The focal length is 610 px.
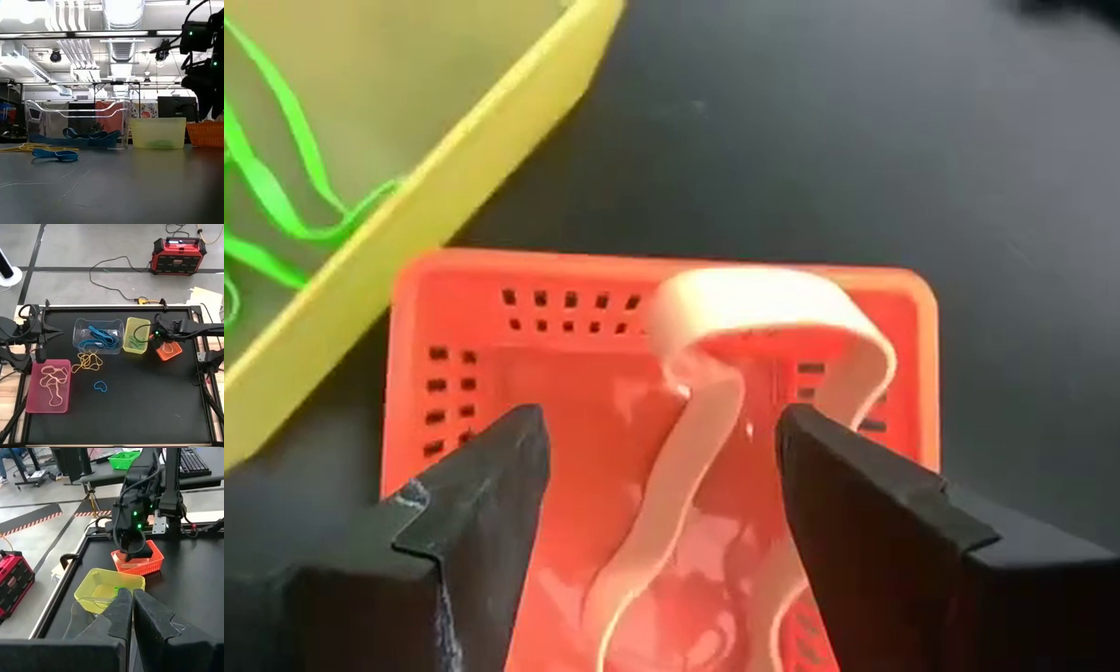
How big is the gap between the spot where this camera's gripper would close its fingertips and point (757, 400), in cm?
7.5

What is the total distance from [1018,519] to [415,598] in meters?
0.063

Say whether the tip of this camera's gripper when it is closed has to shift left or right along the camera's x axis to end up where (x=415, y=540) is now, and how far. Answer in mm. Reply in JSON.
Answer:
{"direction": "left", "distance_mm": 26}

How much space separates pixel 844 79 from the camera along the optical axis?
20.5cm

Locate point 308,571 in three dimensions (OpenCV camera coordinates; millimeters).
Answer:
(-21, 14, 33)

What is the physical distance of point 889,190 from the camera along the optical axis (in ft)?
0.672

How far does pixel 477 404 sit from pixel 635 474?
0.163ft

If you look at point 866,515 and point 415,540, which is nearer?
point 415,540

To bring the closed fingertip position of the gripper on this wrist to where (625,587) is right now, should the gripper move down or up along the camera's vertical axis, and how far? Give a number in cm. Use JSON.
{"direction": "down", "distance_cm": 5.1}

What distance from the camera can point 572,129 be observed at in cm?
18.7

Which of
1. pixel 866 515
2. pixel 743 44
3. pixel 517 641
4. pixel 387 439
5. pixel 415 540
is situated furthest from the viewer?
pixel 743 44

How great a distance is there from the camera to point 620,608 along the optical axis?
167 mm

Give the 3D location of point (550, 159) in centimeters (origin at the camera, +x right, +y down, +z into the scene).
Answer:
(-3.8, -5.4, 18.5)

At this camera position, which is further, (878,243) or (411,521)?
(878,243)

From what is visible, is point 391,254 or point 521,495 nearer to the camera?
point 521,495

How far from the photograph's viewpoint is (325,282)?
108 mm

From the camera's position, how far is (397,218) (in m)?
0.116

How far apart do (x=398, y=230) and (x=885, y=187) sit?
6.02 inches

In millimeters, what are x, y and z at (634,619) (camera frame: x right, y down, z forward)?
(-11, 80, 171)

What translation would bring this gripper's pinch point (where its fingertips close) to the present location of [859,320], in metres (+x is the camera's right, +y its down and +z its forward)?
(0.037, -0.022, 0.016)

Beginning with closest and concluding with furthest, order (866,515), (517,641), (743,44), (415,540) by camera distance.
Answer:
(415,540) → (866,515) → (517,641) → (743,44)

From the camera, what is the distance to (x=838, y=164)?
0.202 metres

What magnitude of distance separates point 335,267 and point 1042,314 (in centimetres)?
21.2

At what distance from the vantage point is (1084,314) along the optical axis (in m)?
0.214

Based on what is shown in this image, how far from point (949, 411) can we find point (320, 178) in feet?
0.670

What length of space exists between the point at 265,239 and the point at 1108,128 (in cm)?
27.6

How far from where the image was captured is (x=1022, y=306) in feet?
0.690
